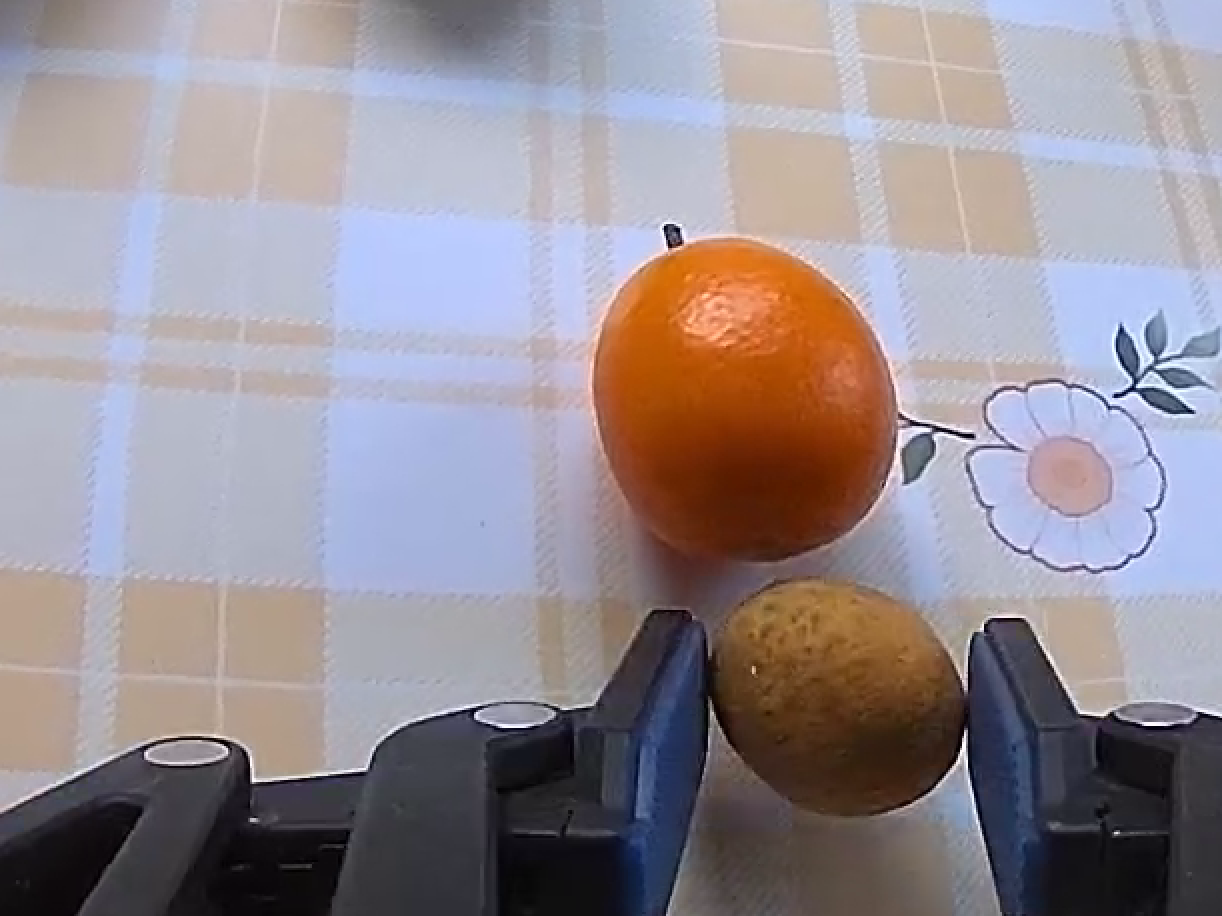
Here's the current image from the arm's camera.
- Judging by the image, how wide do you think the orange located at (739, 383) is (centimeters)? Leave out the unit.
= 3.5
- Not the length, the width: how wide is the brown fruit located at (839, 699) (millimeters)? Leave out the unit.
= 27
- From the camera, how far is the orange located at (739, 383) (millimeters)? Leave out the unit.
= 168
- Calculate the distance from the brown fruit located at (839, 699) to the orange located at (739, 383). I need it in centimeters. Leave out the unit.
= 3.8
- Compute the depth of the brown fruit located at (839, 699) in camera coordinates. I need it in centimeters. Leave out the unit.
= 14.7
